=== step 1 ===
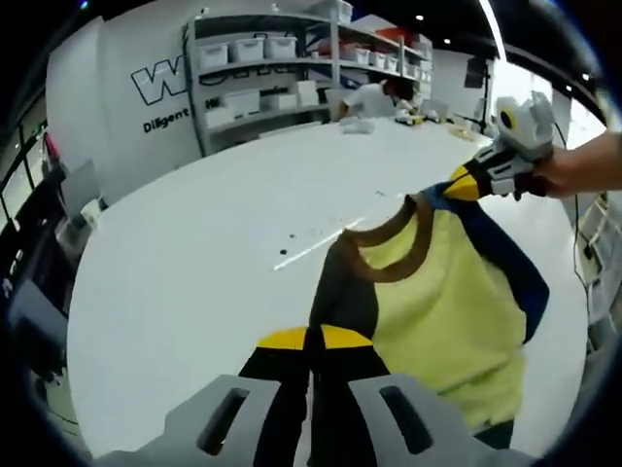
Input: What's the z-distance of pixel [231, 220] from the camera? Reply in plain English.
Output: Pixel [231, 220] sits 34.0 cm from the camera.
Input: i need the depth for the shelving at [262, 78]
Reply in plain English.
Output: Measured from the camera, the shelving at [262, 78] is 193.4 cm away.
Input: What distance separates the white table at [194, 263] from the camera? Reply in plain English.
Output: Seen from the camera, the white table at [194, 263] lies at a depth of 26.7 cm.
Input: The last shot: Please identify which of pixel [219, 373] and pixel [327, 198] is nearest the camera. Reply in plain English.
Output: Of pixel [219, 373] and pixel [327, 198], the lower depth value goes to pixel [219, 373].
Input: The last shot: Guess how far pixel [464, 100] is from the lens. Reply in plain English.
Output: The z-distance from the camera to pixel [464, 100] is 305.7 cm.
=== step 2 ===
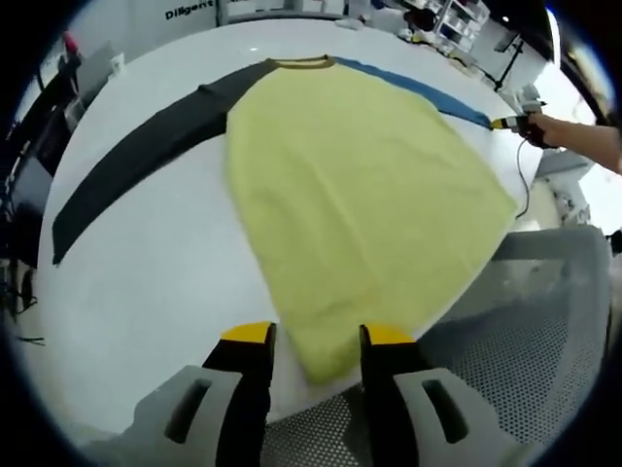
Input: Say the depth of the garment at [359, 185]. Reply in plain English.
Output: The garment at [359, 185] has a depth from the camera of 18.1 cm.
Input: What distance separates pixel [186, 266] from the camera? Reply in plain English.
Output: The distance from the camera to pixel [186, 266] is 13.4 cm.
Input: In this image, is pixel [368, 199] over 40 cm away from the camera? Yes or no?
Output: No.
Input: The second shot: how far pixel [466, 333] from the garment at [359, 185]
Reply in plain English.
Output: As the crow flies, pixel [466, 333] to the garment at [359, 185] is 17.5 cm.
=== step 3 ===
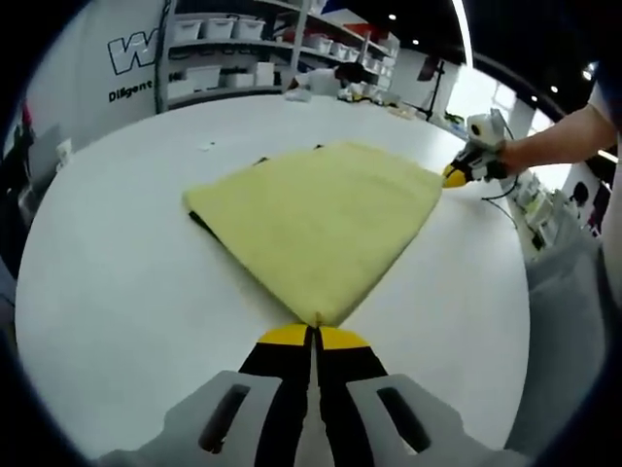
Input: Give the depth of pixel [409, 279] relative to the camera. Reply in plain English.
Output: The estimated depth of pixel [409, 279] from the camera is 17.3 cm.
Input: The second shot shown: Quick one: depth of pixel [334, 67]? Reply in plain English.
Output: Measured from the camera, pixel [334, 67] is 28.4 cm away.
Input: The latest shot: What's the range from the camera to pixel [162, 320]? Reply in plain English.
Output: Relative to the camera, pixel [162, 320] sits at a depth of 10.8 cm.
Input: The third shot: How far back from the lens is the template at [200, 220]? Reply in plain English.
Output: From the look of it, the template at [200, 220] is 18.2 cm from the camera.
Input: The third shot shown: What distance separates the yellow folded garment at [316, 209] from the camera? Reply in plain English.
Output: The image puts the yellow folded garment at [316, 209] at a depth of 20.9 cm.
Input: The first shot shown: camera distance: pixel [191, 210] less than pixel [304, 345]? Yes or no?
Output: No.
